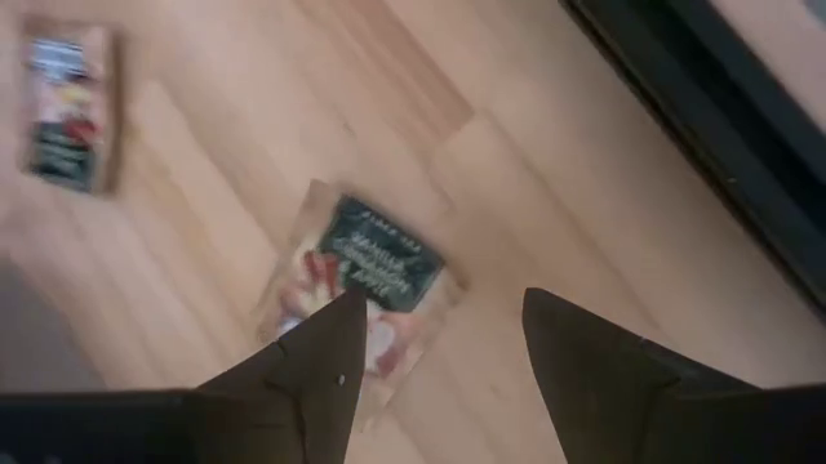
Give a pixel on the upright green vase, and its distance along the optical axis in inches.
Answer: not in frame
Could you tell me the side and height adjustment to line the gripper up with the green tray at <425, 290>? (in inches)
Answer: not in view
